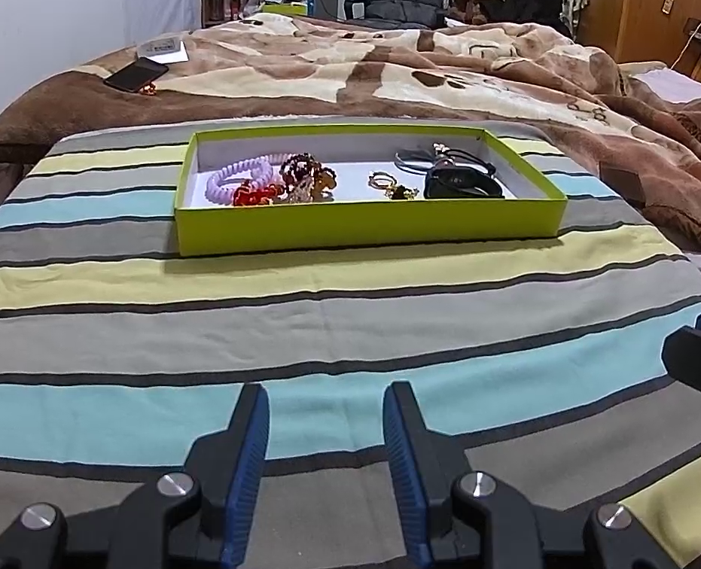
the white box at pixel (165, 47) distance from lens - 94.1 cm.
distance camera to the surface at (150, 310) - 24.0 cm.
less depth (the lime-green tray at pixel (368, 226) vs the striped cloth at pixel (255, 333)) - The striped cloth.
